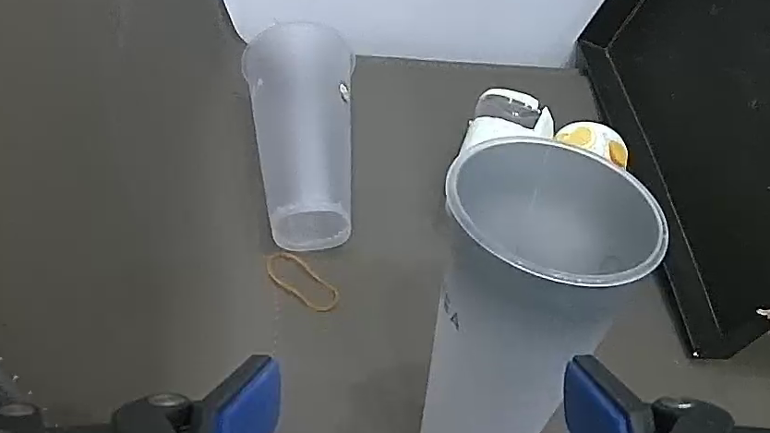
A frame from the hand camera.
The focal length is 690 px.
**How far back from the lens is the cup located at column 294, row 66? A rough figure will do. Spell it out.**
forty-seven centimetres

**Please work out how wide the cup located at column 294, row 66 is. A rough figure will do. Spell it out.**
six centimetres

